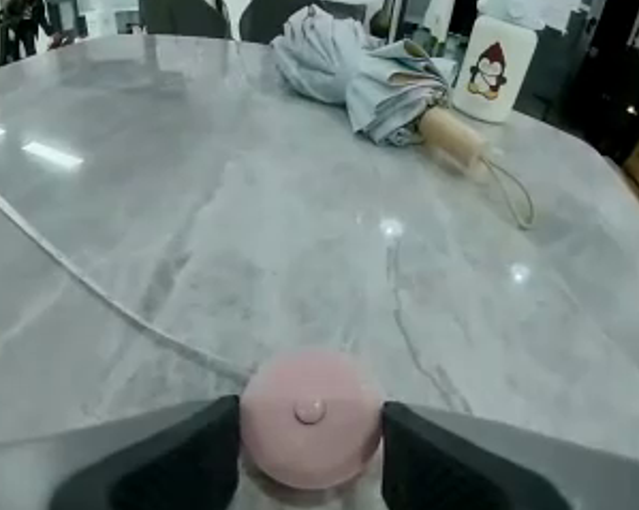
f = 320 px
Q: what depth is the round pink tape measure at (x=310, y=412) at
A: About 0.106 m.
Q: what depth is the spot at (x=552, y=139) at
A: About 0.388 m.
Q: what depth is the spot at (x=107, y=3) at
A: About 2.998 m.
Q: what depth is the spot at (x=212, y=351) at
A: About 0.129 m.
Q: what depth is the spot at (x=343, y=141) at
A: About 0.281 m.
